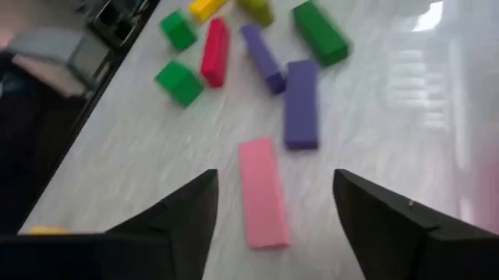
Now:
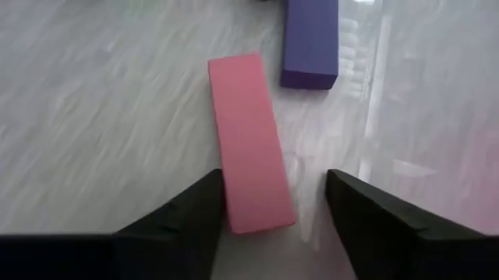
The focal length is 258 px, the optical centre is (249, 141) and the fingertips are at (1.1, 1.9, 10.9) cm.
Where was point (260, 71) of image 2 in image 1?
[269, 147]
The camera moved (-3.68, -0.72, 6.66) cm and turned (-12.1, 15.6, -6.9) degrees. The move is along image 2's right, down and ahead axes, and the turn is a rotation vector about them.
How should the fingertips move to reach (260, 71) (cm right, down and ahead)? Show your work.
Same point in image 1: (269, 147)
Lens distortion: small
With the camera's turn undone = (269, 147) rotated by (12.1, -15.6, 6.9) degrees = (200, 89)
Parallax in x = 200 - 260 = -60 px
Pixels from centre = 200 - 249 = -49 px
Depth = (focal length * move right - pixels from centre * move ahead) / parallax = (258 * (-3.68) - (-49) * 6.66) / (-60) = (-949.44 - (-326.34)) / (-60) = -623.1 / (-60) = 10.4 cm
Right of the camera = (x - centre x) * depth / focal length = (260 - 249) * 10.4 / 258 = 0.4 cm
Down from the camera = (y - centre y) * depth / focal length = (71 - 141) * 10.4 / 258 = -2.8 cm
From the fingertips = (right, down, depth) - fingertips = (0.4, -2.8, 10.4) - (1.1, 1.9, 10.9) = (-0.7, -4.7, -0.5) cm
Would closing now pinch that exact spot? no
